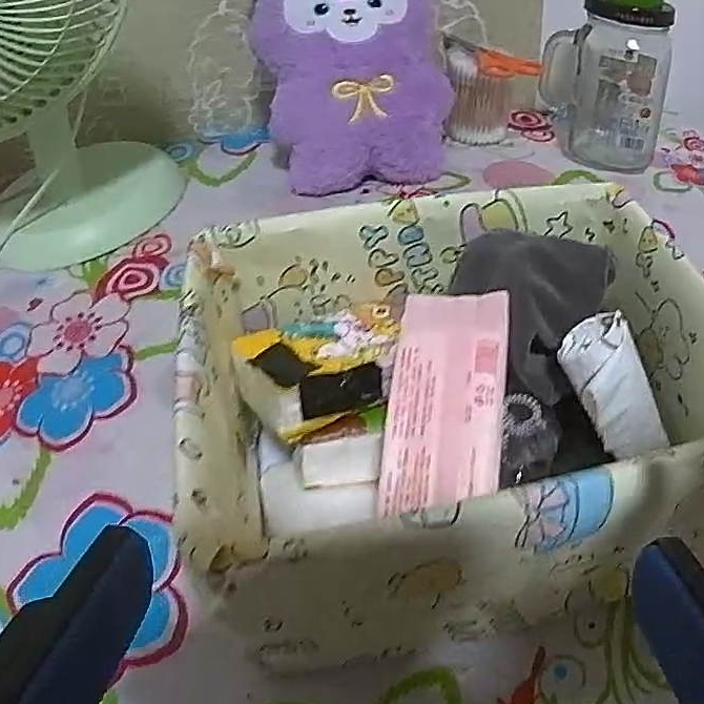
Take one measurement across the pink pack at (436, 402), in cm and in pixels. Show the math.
Real size: about 4.0 cm
Opposite edges: (387, 400), (504, 407)
Apparent size = sqrt((504 - 387)^2 + (407 - 400)^2) = 117 px
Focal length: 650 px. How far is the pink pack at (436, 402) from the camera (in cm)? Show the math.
Distance from the camera = focal length * real size / apparent size = 650 * 4.0 / 117 = 22.2 cm
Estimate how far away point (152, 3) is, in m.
0.469
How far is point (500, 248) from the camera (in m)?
0.247
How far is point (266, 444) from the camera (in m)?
0.273
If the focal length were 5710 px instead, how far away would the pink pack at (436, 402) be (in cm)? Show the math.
Distance from the camera = focal length * real size / apparent size = 5710 * 4.0 / 117 = 195.2 cm
